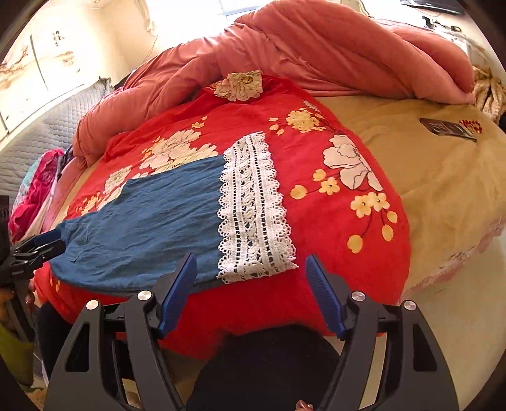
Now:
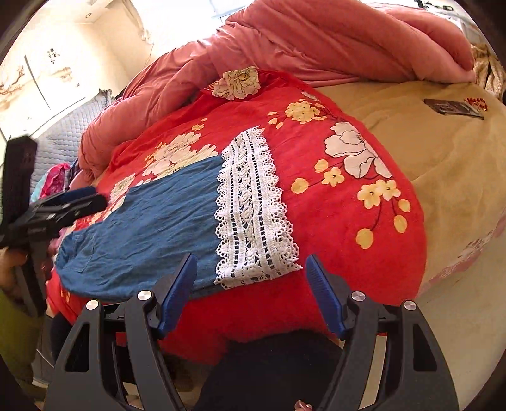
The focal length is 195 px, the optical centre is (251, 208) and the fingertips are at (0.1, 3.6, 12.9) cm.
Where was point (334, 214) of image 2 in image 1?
[329, 220]
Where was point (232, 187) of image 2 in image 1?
[234, 189]
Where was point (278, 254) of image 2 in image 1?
[279, 253]
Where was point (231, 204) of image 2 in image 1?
[234, 204]
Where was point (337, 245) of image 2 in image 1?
[331, 248]
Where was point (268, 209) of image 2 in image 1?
[270, 211]
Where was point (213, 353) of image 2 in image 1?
[210, 346]
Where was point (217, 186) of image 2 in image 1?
[220, 186]
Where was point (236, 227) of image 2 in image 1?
[239, 226]
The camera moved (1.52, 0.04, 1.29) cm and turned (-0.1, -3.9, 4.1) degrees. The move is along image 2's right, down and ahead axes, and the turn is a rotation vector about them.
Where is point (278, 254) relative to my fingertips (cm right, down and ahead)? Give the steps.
In image 1: (279, 253)
Lens distortion: small
With the camera's turn undone = (279, 253) rotated by (0.1, 3.9, -4.1) degrees = (296, 251)
Shift in x = 296 - 278 = 18 px
Pixels from centre = 296 - 251 = 45 px
Depth = (focal length * move right - pixels from centre * move ahead) / shift = (195 * 1.52 - 45 * 1.29) / 18 = (296.4 - 58.05) / 18 = 238.35 / 18 = 13.2 cm
Right of the camera = (x - centre x) * depth / focal length = (278 - 251) * 13.2 / 195 = 1.8 cm
Down from the camera = (y - centre y) * depth / focal length = (254 - 208) * 13.2 / 195 = 3.1 cm
Offset = (right, down, depth) - fingertips = (1.8, 3.1, 13.2) - (0.1, 3.6, 12.9) = (1.7, -0.5, 0.3) cm
Between the fingers? yes
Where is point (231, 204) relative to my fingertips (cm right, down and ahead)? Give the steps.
In image 1: (234, 204)
Lens distortion: small
With the camera's turn undone = (234, 204) rotated by (0.1, 3.9, -4.1) degrees = (247, 204)
Shift in x = 247 - 231 = 16 px
Pixels from centre = 247 - 251 = -4 px
Depth = (focal length * move right - pixels from centre * move ahead) / shift = (195 * 1.52 - (-4) * 1.29) / 16 = (296.4 - (-5.16)) / 16 = 301.56 / 16 = 18.8 cm
Right of the camera = (x - centre x) * depth / focal length = (231 - 251) * 18.8 / 195 = -1.9 cm
Down from the camera = (y - centre y) * depth / focal length = (204 - 208) * 18.8 / 195 = -0.4 cm
Offset = (right, down, depth) - fingertips = (-1.9, -0.4, 18.8) - (0.1, 3.6, 12.9) = (-2.0, -4.0, 5.9) cm
Between the fingers? no
